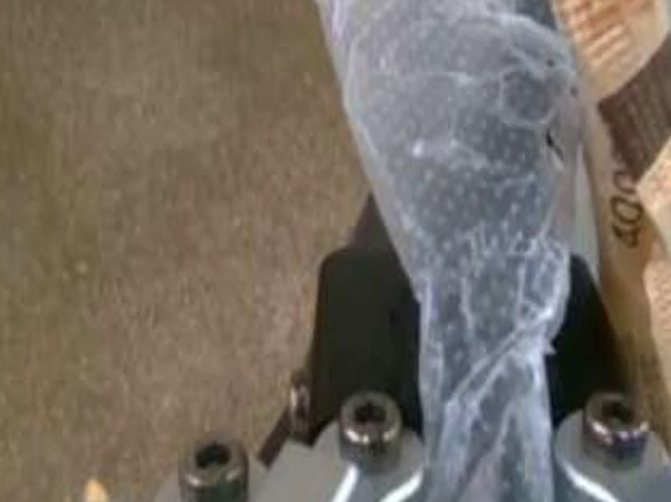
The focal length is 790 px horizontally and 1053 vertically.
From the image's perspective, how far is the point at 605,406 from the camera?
4.03 inches

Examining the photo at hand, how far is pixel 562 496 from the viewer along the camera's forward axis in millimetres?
99

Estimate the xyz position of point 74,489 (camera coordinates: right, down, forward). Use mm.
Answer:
(-135, 93, 412)

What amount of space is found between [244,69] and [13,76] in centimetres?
16.0

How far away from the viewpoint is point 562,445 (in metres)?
0.10

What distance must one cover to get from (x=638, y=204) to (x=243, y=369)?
0.39m

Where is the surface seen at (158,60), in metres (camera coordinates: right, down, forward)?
(-0.127, -0.103, 0.569)

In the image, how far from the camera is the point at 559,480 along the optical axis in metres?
0.10

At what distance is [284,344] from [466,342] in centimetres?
38.8

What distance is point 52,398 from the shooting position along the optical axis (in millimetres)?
432

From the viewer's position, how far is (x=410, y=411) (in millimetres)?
104

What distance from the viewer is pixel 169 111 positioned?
0.55 m

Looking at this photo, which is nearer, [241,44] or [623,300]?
[623,300]

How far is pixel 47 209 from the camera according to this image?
0.49 m

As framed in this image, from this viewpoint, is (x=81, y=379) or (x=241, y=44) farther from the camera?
(x=241, y=44)

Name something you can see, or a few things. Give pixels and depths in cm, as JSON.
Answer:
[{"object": "stick", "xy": [638, 145], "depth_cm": 10.0}]

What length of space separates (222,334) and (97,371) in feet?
0.25
